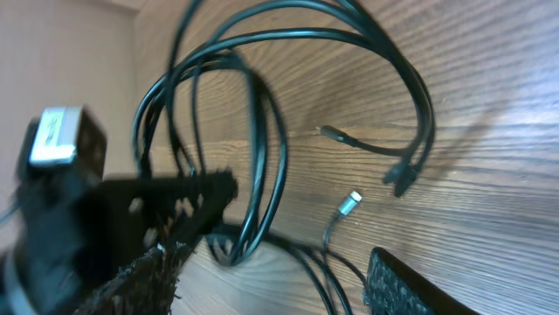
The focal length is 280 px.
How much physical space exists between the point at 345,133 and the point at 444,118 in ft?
0.30

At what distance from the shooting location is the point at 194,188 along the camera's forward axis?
0.610 feet

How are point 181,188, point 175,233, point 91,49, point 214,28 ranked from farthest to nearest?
1. point 91,49
2. point 214,28
3. point 181,188
4. point 175,233

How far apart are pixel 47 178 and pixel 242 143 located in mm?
281

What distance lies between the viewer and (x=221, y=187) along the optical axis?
18.9 centimetres

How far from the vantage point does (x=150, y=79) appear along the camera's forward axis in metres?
0.73

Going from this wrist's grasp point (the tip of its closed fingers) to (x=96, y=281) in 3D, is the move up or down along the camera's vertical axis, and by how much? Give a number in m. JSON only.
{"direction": "down", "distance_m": 0.022}

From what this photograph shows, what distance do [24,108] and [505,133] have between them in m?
0.92

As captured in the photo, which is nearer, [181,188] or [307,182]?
[181,188]

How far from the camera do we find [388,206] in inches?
10.24

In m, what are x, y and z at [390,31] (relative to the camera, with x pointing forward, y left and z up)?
(0.249, -0.101, 0.110)

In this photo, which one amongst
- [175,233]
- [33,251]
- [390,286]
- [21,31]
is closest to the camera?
[390,286]

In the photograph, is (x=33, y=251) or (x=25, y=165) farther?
(x=25, y=165)

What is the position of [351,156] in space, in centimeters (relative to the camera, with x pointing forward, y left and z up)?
(28.6, -7.5, 0.0)

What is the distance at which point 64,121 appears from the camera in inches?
7.24

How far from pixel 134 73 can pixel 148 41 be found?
5.96 inches

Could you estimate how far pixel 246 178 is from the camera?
0.42 m

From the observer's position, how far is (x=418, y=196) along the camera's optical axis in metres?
0.24

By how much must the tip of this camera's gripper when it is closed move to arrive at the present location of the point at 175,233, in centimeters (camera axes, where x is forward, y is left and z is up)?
(6.6, 5.8, -0.9)

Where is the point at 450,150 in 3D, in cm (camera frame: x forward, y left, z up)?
(21.9, -13.5, 0.5)

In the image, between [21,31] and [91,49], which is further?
[91,49]

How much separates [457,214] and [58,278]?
25.2 cm

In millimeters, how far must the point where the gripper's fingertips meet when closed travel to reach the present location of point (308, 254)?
260

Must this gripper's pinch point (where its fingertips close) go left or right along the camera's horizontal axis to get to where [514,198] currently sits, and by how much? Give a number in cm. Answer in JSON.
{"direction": "right", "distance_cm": 16.2}

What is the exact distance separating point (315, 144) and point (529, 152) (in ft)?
0.60

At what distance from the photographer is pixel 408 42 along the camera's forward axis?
0.24m

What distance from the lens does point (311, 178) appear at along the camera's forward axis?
329 mm
